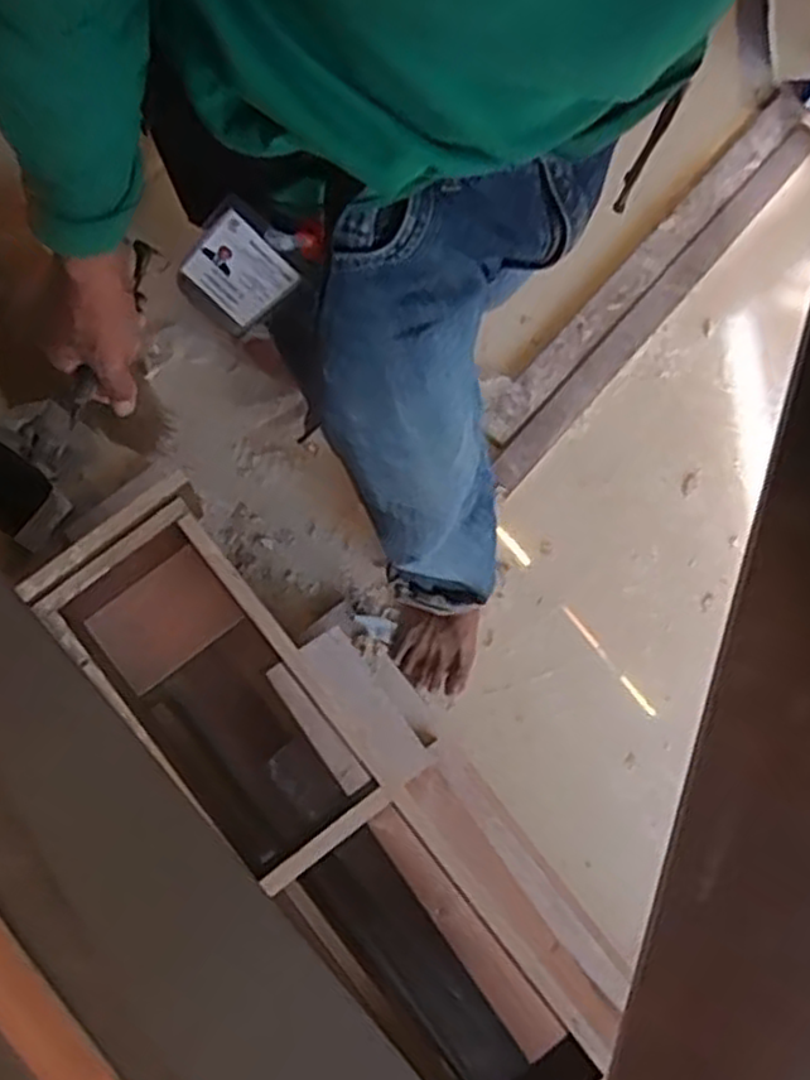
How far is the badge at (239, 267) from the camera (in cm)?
54.8
